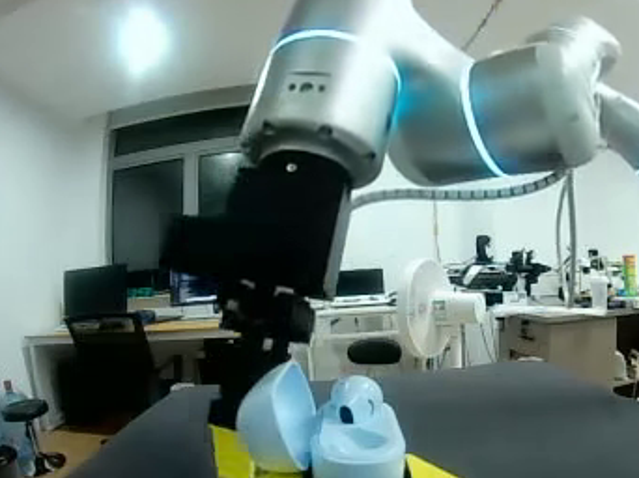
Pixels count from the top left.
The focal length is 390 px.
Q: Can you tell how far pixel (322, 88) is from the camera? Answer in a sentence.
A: The z-distance from the camera to pixel (322, 88) is 22.5 centimeters.
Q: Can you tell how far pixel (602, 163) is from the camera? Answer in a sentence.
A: The z-distance from the camera to pixel (602, 163) is 274.9 centimeters.
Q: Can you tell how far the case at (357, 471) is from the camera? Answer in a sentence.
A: The z-distance from the camera to the case at (357, 471) is 8.7 centimeters.
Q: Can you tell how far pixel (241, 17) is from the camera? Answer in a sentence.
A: The z-distance from the camera to pixel (241, 17) is 212.4 centimeters.
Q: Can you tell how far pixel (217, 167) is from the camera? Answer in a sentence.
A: The z-distance from the camera to pixel (217, 167) is 310.6 centimeters.
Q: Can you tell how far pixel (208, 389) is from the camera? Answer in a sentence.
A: The z-distance from the camera to pixel (208, 389) is 64.3 centimeters.
